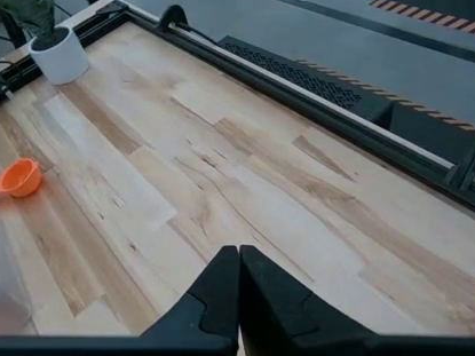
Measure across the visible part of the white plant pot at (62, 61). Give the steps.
Physical span ~ 9.1 cm
Edges: (40, 67), (80, 44)
Apparent span = sqrt((80 - 40)**2 + (67 - 44)**2) = 46 px
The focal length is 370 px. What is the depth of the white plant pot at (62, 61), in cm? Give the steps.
Depth = focal length * physical span / apparent span = 370 * 9.1 / 46 = 73.2 cm
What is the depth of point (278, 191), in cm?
47.6
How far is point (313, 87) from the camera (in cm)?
102.8
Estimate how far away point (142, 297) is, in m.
0.432
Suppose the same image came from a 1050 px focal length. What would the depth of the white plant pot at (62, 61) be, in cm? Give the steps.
Depth = focal length * physical span / apparent span = 1050 * 9.1 / 46 = 207.7 cm
